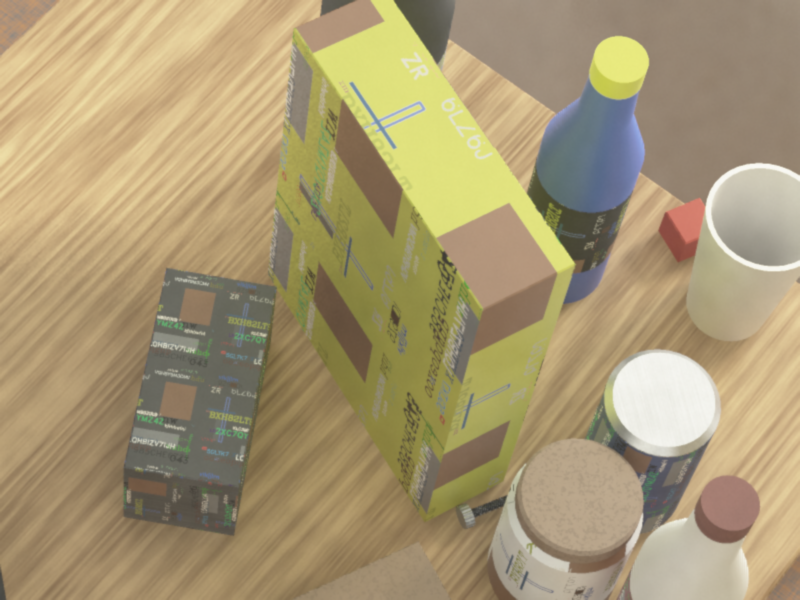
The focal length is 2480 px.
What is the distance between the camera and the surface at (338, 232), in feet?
It's 4.5 ft away.
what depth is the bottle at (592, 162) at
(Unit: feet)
I'd say 4.6 ft.
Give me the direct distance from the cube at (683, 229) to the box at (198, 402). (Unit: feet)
Best guess: 1.1 ft.
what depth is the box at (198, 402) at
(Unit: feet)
About 4.6 ft.
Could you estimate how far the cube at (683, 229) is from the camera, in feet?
5.1 ft or so.
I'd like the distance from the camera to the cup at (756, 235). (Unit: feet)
The depth is 5.0 ft.
